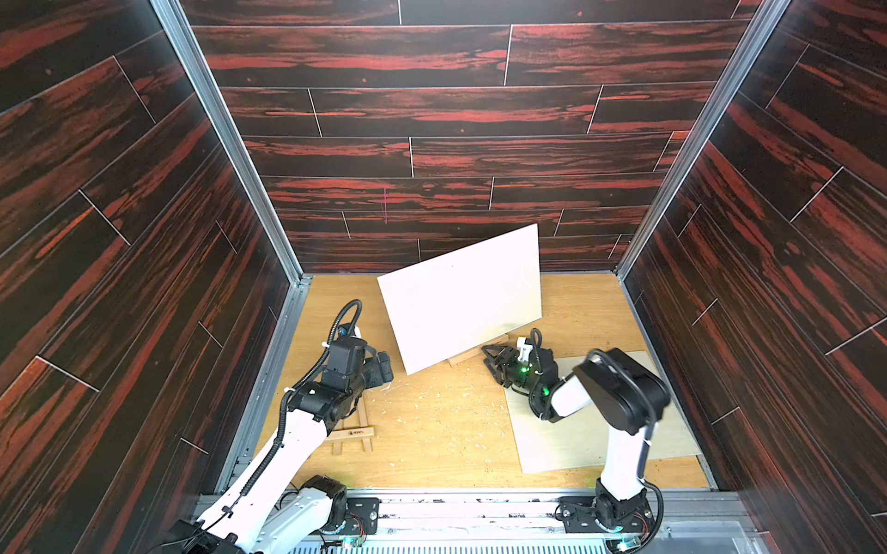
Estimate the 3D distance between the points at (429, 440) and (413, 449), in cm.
4.7
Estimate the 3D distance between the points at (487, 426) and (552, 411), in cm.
19.8
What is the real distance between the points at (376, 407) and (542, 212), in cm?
75.3
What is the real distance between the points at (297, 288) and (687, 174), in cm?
127.1
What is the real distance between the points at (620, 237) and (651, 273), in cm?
15.6
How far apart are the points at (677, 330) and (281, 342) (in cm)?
118.6
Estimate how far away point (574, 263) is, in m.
1.240
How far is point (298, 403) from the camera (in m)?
0.541
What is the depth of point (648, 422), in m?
0.555
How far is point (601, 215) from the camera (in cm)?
105.7
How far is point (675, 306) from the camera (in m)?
0.962
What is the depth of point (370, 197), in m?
0.991
